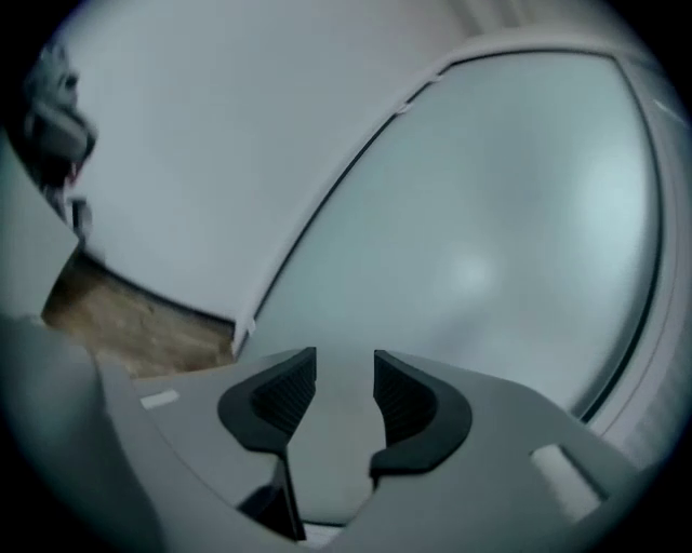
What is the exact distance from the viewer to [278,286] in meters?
0.685

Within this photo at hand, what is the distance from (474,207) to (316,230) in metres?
0.511

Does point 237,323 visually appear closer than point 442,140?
No

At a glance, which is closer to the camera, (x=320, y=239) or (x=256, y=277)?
(x=320, y=239)

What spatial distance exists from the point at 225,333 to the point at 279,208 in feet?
3.017

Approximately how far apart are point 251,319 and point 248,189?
0.656 metres

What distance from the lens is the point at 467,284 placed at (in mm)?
178

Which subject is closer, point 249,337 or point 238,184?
point 238,184

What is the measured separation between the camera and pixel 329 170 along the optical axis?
0.676m

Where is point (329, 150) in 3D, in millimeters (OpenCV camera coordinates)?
(-82, -546, 625)

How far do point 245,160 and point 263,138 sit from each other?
0.120m

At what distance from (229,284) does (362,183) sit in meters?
0.917

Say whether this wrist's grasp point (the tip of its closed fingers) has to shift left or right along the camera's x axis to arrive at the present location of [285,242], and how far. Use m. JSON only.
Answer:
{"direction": "left", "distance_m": 0.282}

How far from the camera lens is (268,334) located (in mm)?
598

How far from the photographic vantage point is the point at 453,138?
268mm

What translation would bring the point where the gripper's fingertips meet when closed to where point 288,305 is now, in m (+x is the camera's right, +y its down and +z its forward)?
(-0.205, 0.062, 0.450)

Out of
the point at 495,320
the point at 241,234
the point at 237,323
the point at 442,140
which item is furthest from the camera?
the point at 237,323

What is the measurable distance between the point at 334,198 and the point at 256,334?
709mm

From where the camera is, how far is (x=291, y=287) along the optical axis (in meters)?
0.583

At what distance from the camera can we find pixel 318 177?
686 mm

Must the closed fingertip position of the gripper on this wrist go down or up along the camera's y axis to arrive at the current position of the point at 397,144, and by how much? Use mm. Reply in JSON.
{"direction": "up", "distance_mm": 466}

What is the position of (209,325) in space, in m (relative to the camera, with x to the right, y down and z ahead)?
(-0.938, 0.358, 0.882)

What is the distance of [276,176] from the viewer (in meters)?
0.638

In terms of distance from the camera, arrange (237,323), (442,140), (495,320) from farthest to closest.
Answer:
1. (237,323)
2. (442,140)
3. (495,320)

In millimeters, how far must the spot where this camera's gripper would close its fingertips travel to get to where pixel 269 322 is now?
630

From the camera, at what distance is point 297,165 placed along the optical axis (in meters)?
0.638

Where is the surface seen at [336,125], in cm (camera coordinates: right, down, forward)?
(-4.7, -64.5, 56.9)
